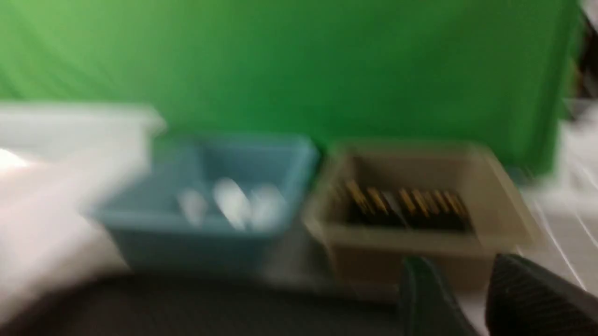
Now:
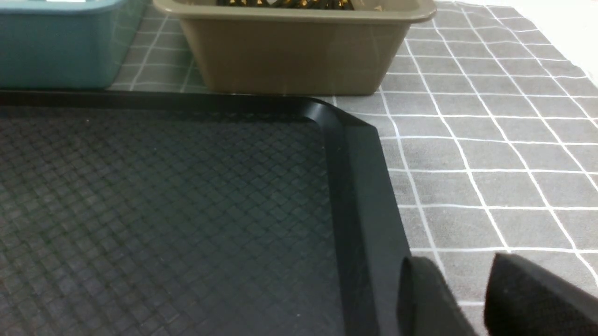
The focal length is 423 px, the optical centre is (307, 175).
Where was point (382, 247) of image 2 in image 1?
out of view
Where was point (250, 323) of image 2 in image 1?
out of view
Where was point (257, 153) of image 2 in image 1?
out of view
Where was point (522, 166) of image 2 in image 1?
out of view
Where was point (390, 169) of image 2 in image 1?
out of view
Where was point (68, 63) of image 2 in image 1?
[231, 260]
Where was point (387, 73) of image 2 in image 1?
hidden
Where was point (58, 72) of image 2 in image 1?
[222, 265]
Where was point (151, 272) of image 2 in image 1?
out of view
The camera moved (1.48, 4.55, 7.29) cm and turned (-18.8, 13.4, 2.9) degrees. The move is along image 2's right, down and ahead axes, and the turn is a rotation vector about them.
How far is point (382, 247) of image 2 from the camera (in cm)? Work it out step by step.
In image 1: out of view, so can't triangulate
Depth by eye ≈ 25.1 cm
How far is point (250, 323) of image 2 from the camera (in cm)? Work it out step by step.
In image 1: out of view, so can't triangulate
Depth by eye ≈ 22.9 cm
